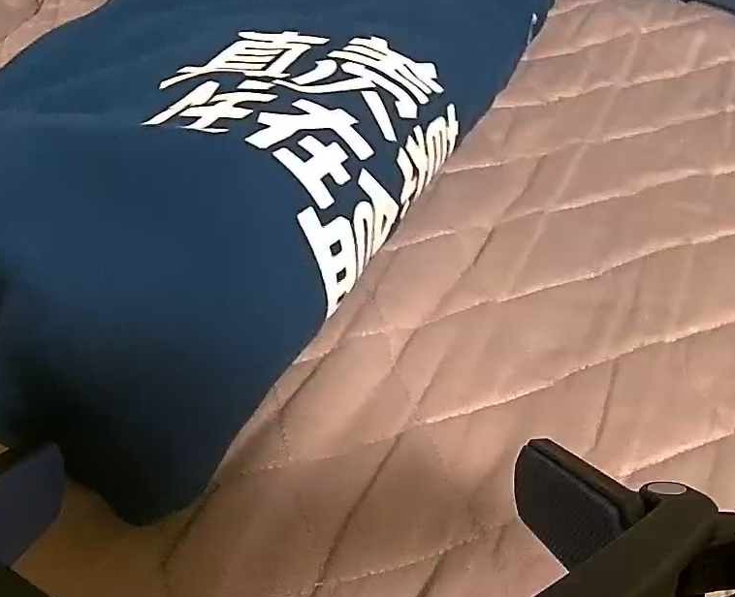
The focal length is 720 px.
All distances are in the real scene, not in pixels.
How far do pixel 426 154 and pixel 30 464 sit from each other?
0.193 m

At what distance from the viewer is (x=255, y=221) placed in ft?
0.643

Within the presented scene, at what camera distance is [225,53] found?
0.269 m

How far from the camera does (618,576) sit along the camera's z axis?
0.238ft

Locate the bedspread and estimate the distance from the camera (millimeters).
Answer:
(688, 224), 283 millimeters

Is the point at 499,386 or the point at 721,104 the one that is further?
the point at 721,104

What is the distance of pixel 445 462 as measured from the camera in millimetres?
217

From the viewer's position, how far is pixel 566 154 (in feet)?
1.071

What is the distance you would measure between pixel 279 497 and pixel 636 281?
15.2cm

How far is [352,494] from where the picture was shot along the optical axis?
211 millimetres

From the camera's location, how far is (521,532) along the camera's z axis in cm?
19.5

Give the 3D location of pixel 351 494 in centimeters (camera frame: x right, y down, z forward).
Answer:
(-0.4, 5.8, 21.1)

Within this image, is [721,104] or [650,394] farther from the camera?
[721,104]

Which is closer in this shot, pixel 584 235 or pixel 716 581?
pixel 716 581

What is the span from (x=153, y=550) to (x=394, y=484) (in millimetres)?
75

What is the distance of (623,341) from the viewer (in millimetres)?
242

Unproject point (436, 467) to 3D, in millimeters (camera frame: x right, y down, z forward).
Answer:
(21, 51, 215)

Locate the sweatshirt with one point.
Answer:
(144, 193)

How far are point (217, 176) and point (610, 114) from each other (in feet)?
0.758
